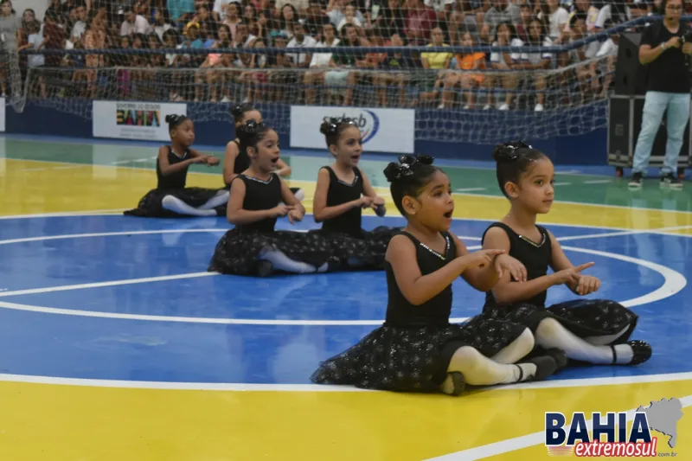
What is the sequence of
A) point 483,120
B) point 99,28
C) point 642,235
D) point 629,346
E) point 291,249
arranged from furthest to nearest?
point 99,28
point 483,120
point 642,235
point 291,249
point 629,346

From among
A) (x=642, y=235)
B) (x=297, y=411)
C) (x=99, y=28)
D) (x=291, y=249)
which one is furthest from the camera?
(x=99, y=28)

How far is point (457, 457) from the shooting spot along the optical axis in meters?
3.64

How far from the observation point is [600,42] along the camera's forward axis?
15.4 m

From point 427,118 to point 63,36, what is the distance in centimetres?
956

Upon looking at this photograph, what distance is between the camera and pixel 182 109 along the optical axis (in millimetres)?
20453

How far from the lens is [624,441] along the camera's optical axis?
3768 mm

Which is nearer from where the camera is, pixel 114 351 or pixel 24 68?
pixel 114 351

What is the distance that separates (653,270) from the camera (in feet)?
24.3

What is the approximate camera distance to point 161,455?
3.70m

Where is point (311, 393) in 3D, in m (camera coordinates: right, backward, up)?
(-0.13, -4.47, -0.64)

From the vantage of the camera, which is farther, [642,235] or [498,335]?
[642,235]

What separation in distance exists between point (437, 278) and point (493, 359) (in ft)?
1.33

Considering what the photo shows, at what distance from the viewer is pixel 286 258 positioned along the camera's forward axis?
7.53m

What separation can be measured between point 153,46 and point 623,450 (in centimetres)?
1827

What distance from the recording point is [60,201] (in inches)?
456

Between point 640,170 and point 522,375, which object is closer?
point 522,375

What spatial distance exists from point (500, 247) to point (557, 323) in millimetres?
434

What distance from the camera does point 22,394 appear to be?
4.41m

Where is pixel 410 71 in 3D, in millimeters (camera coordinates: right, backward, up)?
(970, -17188, 2395)

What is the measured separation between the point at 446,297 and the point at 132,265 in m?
3.56

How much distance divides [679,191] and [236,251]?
6.44m

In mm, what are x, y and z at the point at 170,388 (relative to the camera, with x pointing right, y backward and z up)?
(-693, -4520, -626)
